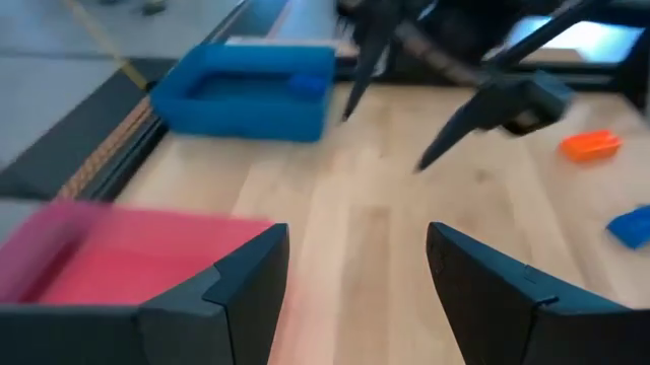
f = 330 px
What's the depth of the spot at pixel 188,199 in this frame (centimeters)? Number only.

41.9

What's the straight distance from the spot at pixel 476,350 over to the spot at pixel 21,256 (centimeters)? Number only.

40.6

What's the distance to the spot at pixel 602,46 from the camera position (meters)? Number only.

0.622

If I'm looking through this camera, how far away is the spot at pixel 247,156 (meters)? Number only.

0.471

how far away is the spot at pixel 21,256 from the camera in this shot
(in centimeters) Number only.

31.3

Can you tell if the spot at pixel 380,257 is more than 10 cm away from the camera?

Yes.

